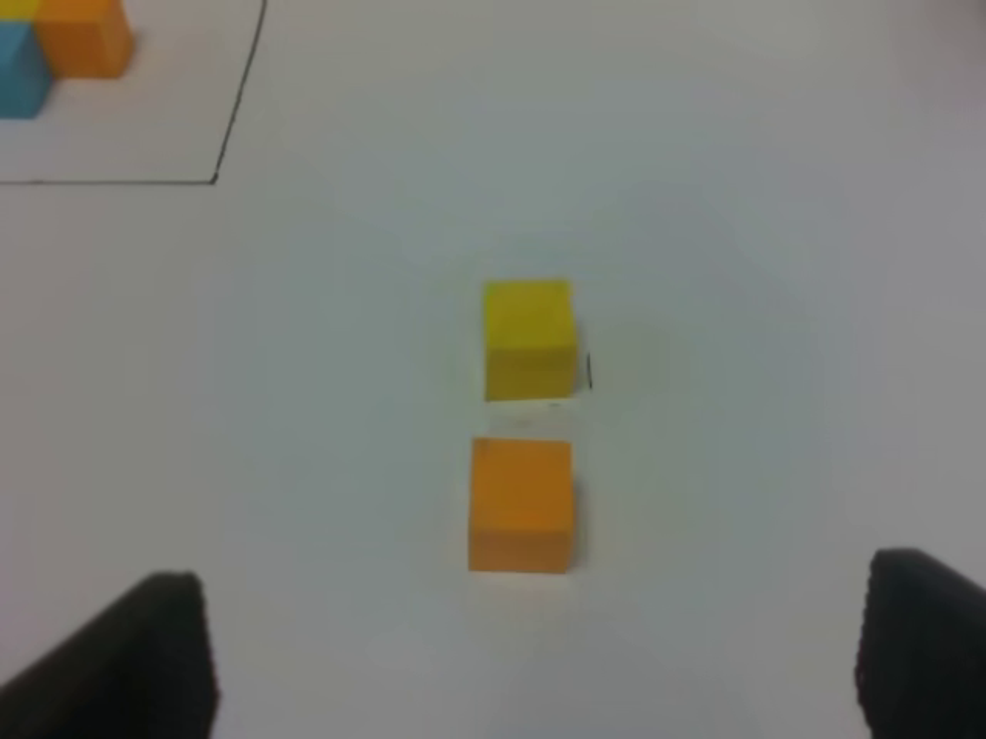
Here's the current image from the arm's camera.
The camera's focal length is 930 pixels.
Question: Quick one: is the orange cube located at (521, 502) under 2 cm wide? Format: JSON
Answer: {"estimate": false}

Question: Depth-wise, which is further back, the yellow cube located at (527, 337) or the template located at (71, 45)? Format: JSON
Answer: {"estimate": "template"}

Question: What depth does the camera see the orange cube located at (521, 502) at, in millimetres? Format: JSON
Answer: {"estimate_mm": 356}

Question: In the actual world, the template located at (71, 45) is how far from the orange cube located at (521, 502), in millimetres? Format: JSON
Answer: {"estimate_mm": 405}

